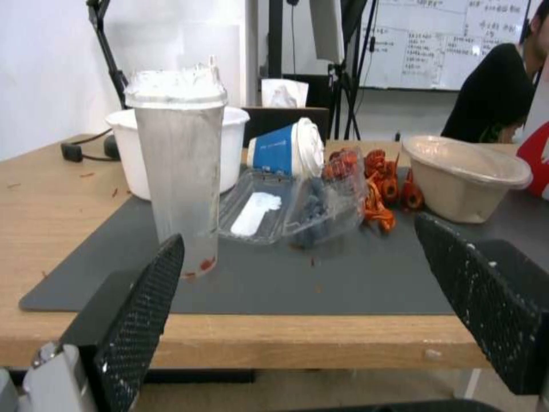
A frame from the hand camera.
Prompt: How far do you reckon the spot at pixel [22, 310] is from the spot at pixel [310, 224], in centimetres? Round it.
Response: 28 cm.

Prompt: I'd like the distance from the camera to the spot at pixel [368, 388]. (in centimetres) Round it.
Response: 111 cm.

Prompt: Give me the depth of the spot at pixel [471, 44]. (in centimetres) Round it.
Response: 247 cm.

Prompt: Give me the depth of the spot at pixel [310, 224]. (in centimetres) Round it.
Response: 31 cm.

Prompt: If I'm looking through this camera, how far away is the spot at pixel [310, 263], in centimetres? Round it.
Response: 30 cm.

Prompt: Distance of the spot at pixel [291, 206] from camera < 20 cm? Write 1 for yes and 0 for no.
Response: 0

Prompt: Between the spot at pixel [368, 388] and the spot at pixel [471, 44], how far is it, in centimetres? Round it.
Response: 255 cm.

